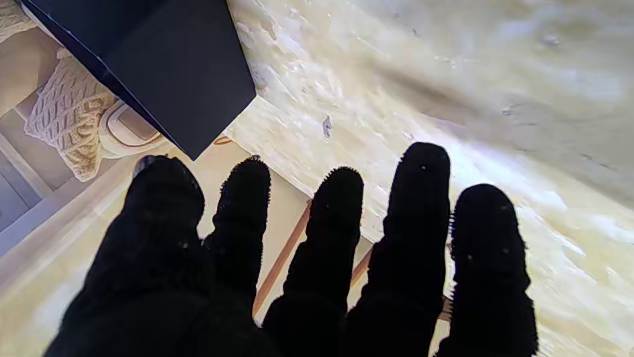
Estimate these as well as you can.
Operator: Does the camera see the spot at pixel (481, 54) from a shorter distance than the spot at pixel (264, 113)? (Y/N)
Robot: Y
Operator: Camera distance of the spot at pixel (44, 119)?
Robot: Close to 59.1 cm.
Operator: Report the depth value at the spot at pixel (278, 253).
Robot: Approximately 49.4 cm.
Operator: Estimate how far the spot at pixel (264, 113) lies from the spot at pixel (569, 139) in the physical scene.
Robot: roughly 23.7 cm
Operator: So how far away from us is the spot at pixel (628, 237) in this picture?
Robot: About 15.4 cm from the camera.
